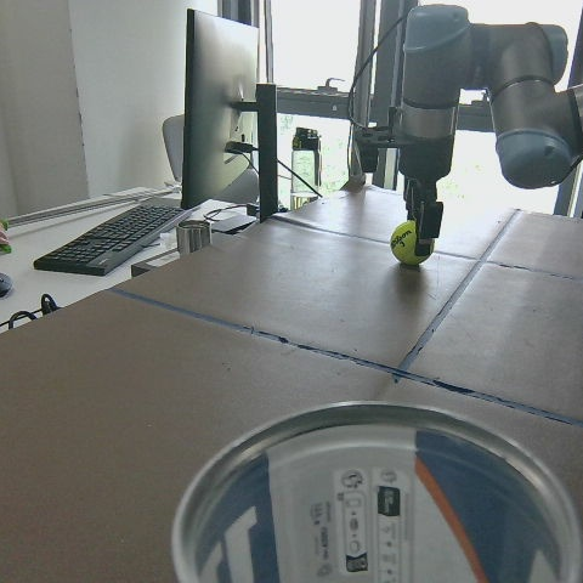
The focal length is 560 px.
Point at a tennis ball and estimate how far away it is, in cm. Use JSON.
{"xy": [403, 237], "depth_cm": 84.6}
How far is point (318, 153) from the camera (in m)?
1.342
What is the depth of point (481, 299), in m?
0.764
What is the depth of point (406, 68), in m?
0.687
